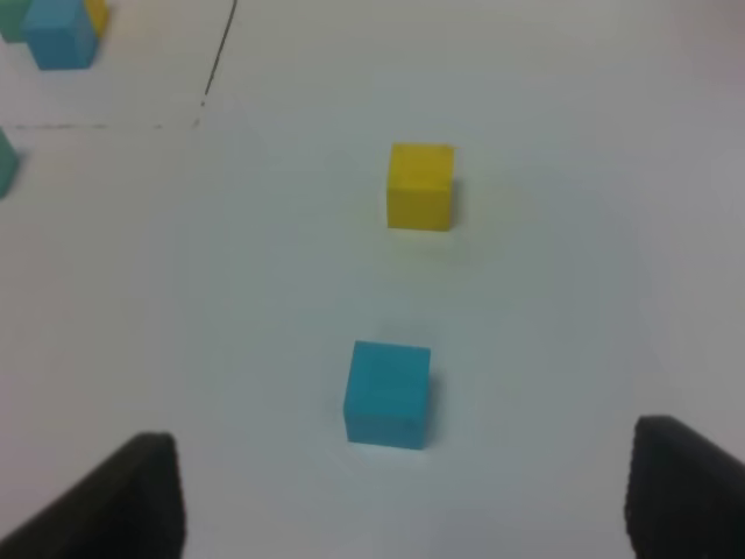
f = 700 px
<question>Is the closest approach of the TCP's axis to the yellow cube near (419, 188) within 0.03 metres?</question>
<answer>no</answer>
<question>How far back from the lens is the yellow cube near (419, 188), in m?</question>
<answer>0.428</answer>
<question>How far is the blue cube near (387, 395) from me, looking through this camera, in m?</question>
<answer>0.341</answer>
